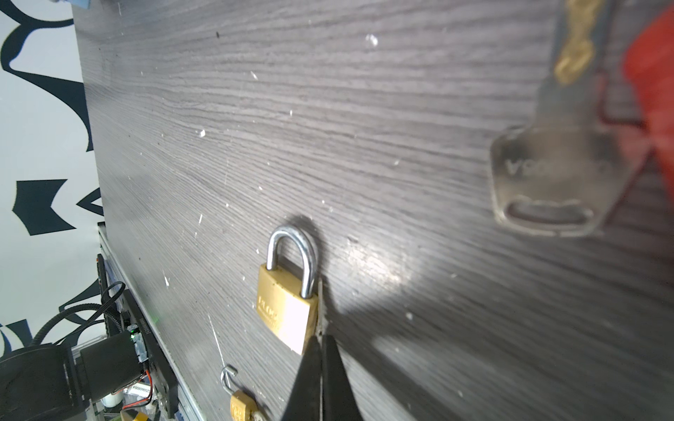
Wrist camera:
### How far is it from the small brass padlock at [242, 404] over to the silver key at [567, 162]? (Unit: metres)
0.198 metres.

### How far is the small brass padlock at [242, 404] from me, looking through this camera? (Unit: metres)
0.157 metres.

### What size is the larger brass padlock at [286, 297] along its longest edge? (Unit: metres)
0.051 metres.

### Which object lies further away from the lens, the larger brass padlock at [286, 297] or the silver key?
The larger brass padlock.

